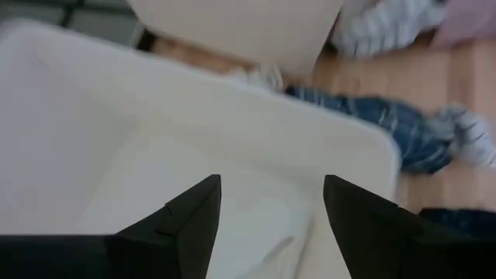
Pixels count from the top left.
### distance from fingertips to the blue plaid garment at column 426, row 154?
About 12.0 in

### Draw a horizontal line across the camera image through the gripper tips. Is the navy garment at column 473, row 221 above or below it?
Below

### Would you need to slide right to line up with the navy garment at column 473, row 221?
Yes

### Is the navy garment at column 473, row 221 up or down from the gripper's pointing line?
Down

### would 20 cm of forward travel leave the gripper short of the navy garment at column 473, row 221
No

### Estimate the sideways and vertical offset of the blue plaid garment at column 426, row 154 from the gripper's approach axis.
Right by 8.6 in; down by 2.7 in

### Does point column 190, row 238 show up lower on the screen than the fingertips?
Yes

